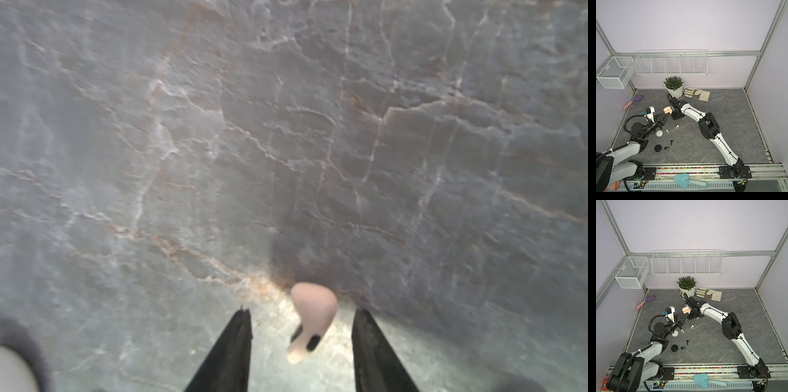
What's the left-right separation from the fingertips to the pink earbud located at 314,301? Answer in cm. Use a full sentence.
Taken left-right from the claw, the pink earbud located at 314,301 is located 0.6 cm right.
How far past the fingertips, in the pointing direction, is the pink earbud located at 314,301? Answer in cm. Use a full sentence.
In the gripper's forward direction, the gap from the tips to the pink earbud located at 314,301 measures 0.9 cm.
